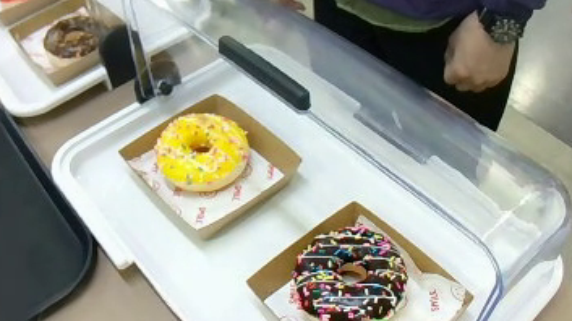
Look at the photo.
If the sprinkled donut located at column 352, row 273 were knocked directly away from the yellow donut located at column 200, row 148, would it slide toward the right or left edge of the picture?
[A] left
[B] right
[B]
Poking the yellow donut located at column 200, row 148 so it moves toward the image's vertical centre line: right or left side?
[A] right
[B] left
[B]
If the photo were flipped upside down, which of the yellow donut located at column 200, row 148 or the sprinkled donut located at column 352, row 273 would end up nearer the bottom edge?
[A] the sprinkled donut
[B] the yellow donut
[B]
